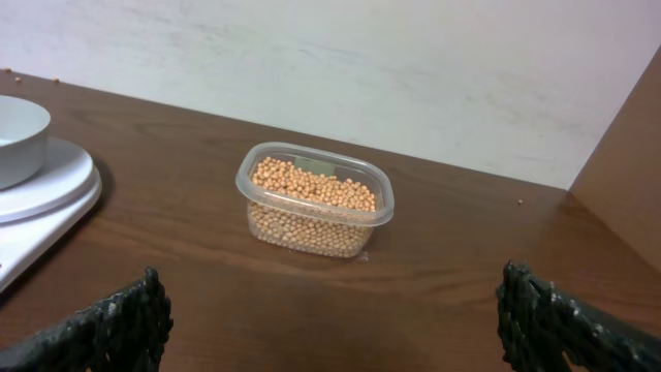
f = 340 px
Identify whether the white scale located at [52, 199] is left or right of the gripper in the image. Left.
Does the end effector need a leftward or rightward shift to align with the bowl located at [24, 115]? Left.
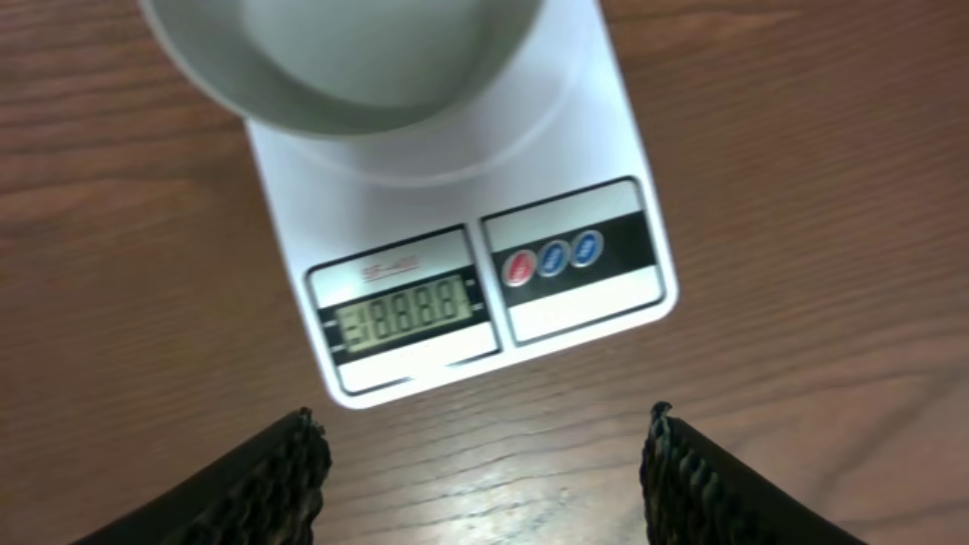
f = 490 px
Identify whether the display located at [415, 309] is left or right of the gripper in the image. Left.
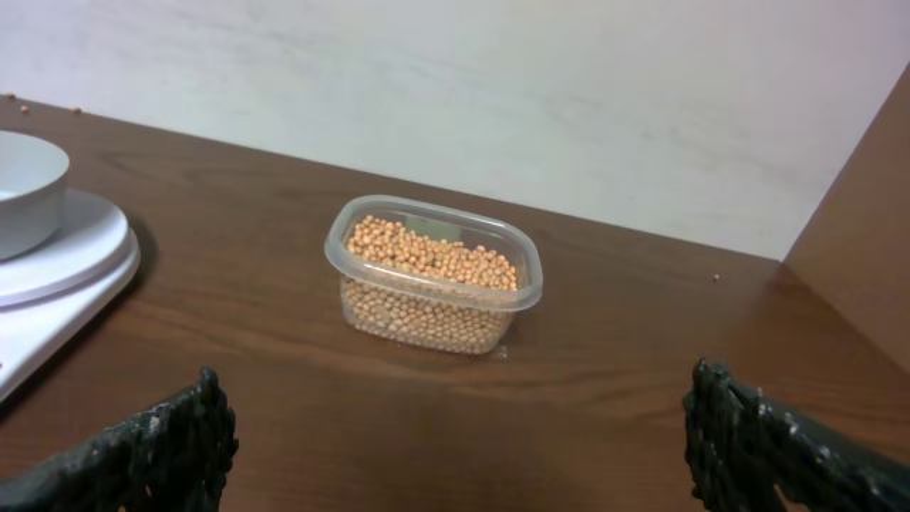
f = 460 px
Identify whether the bowl located at [33, 158] is left or right of the gripper in the image. Left.
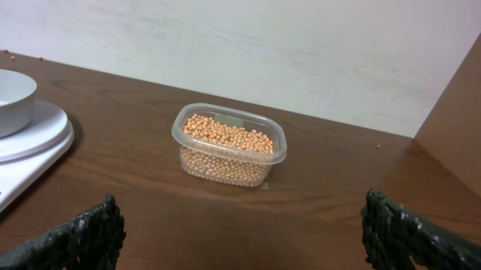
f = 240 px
Identify whether the bowl located at [17, 83] is left or right of the gripper in the image. Left.
